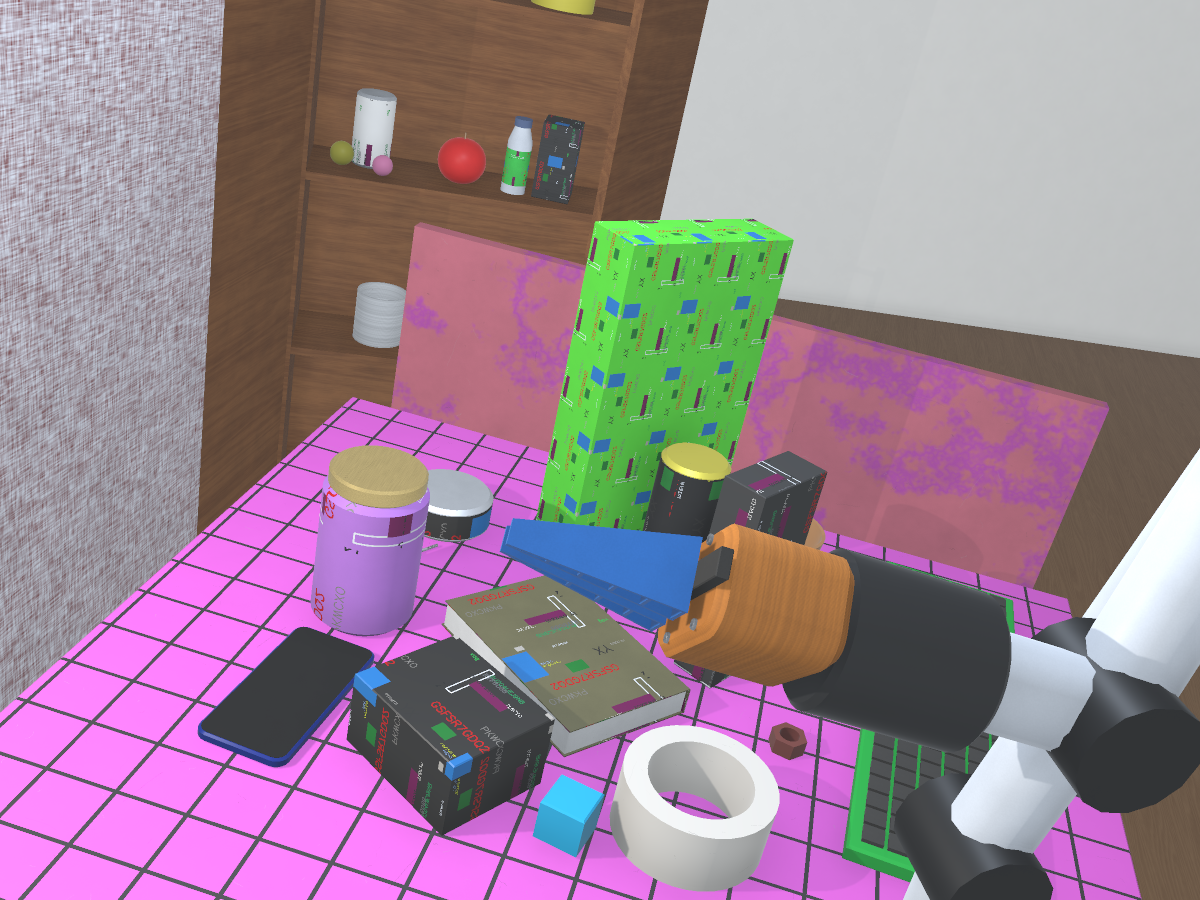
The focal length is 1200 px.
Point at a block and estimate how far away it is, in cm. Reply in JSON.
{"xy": [568, 815], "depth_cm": 79.6}
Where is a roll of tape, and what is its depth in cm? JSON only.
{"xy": [680, 835], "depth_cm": 78.3}
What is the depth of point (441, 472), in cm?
116.7
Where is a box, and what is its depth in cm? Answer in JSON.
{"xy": [658, 358], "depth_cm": 107.9}
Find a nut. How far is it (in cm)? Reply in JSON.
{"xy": [787, 741], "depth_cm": 93.9}
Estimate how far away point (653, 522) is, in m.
1.117
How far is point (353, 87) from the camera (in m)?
2.082
